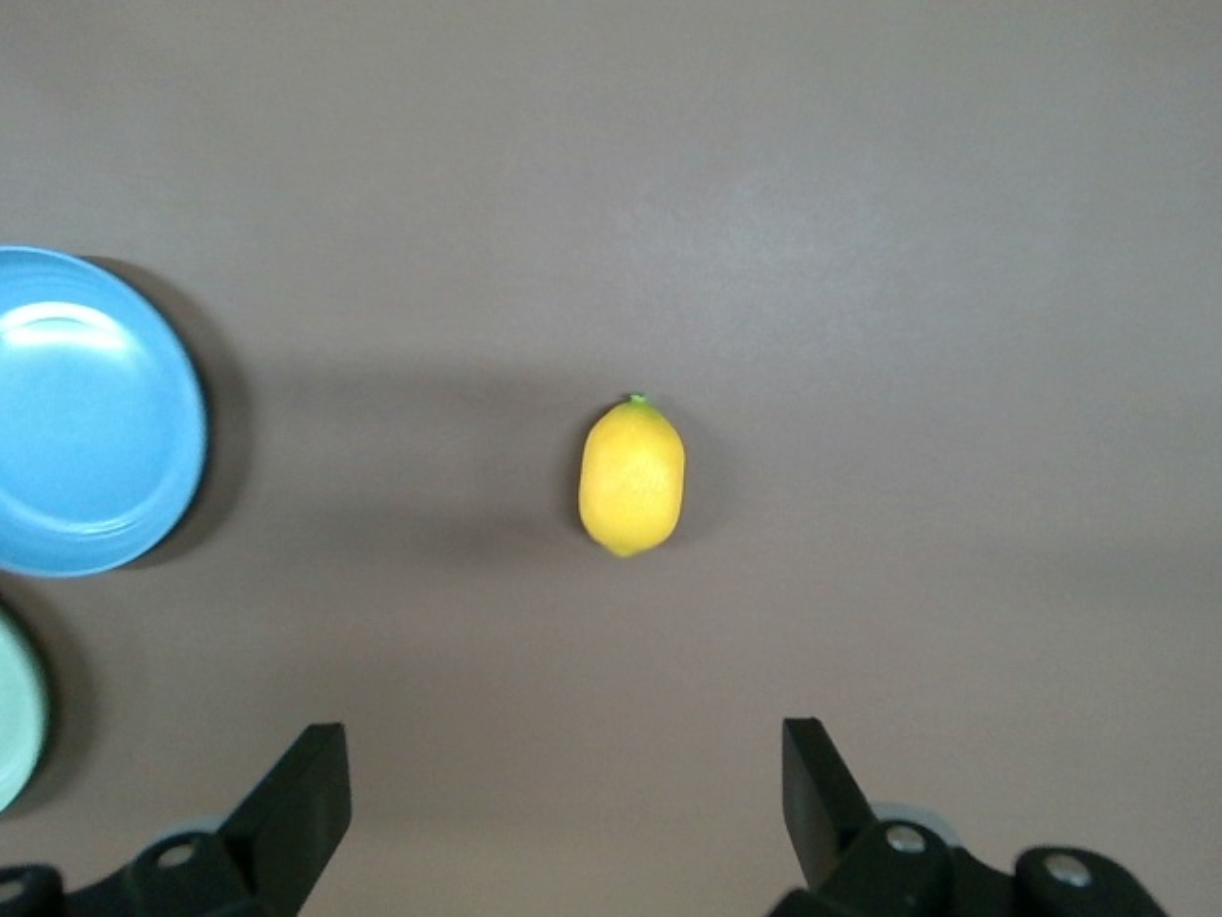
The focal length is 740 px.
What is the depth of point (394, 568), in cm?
48.0
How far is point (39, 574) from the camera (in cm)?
45.6
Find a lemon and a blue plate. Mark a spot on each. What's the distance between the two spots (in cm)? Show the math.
Lemon: pixel (631, 495), depth ≈ 41.3 cm
Blue plate: pixel (104, 421), depth ≈ 45.5 cm
Gap across the image ≈ 33.0 cm
Depth gap = 45.5 - 41.3 = 4.2 cm
Total distance = √(gap across the image² + depth gap²) = √(33.0² + 4.2²) = 33.3 cm
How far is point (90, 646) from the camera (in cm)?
49.4
